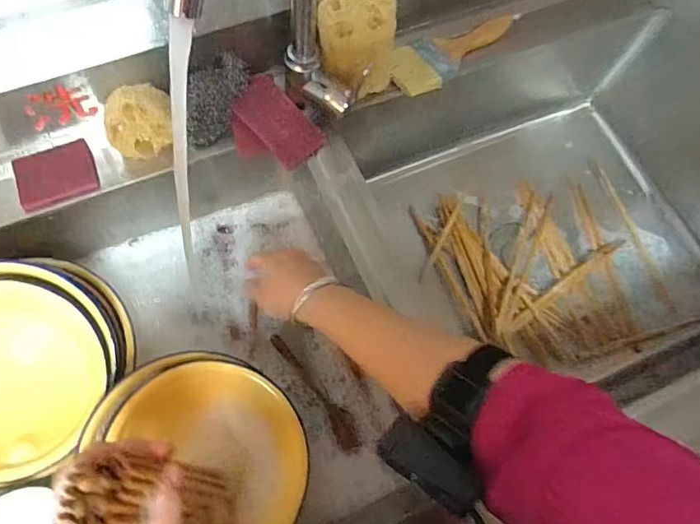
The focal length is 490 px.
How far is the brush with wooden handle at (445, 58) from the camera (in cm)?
60.1
